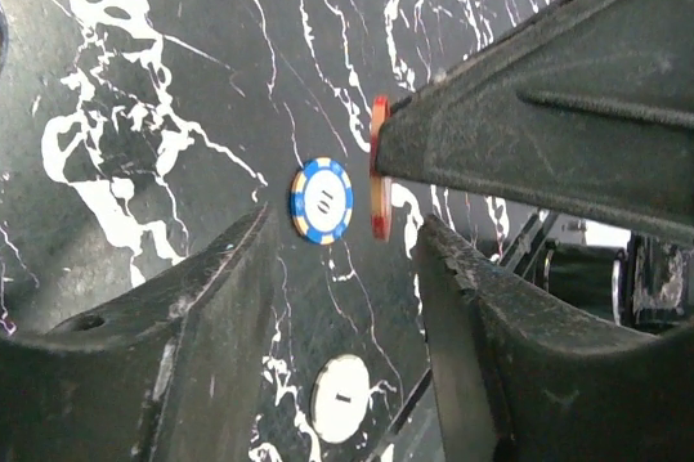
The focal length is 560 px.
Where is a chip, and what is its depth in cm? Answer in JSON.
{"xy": [322, 198], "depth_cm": 25.9}
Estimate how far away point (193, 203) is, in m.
0.209
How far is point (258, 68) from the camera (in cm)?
23.6
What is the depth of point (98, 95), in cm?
18.2
